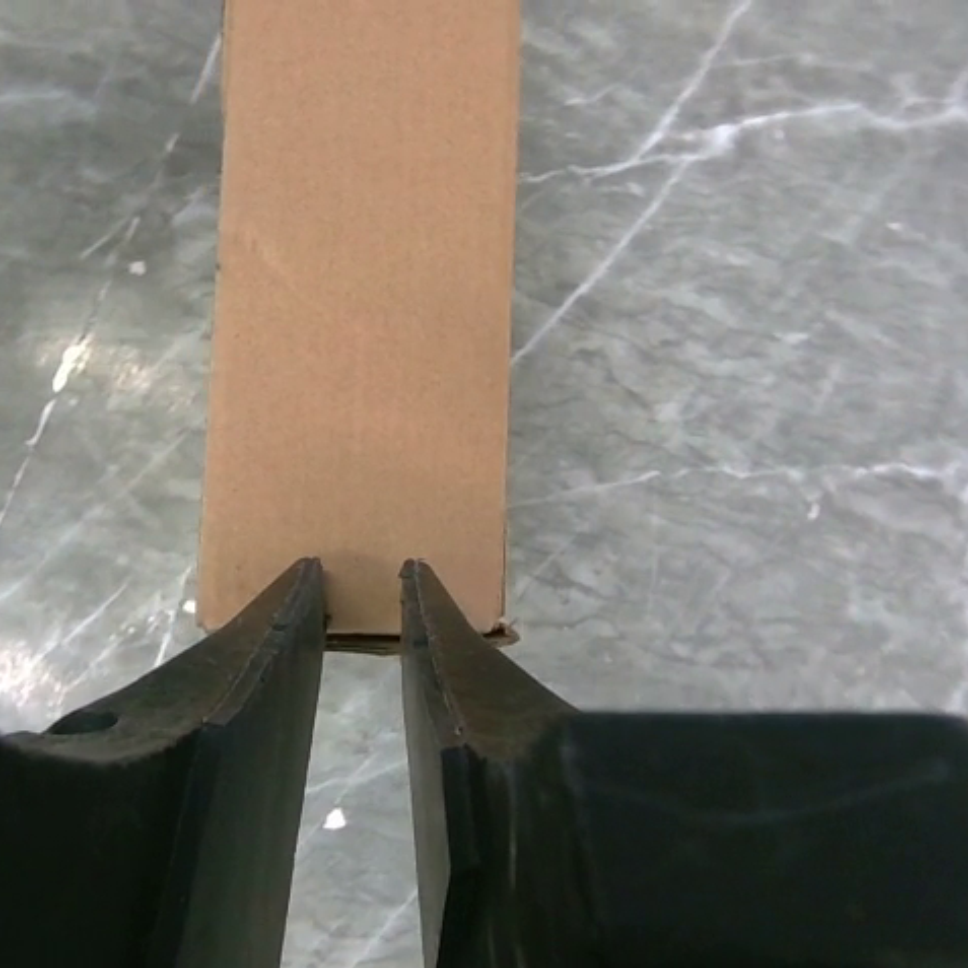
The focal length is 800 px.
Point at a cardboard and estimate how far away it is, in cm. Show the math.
Position in the image: (358, 427)
Opposite edges: (216, 311), (508, 319)
Apparent size = √((508 − 216)² + (319 − 311)²) = 292 px
Real size ≈ 6.0 cm
Depth = focal length × real size / apparent size = 800 × 6.0 / 292 = 16.4 cm
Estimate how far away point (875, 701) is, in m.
0.381
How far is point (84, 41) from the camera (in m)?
0.332
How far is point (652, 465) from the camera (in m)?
0.367
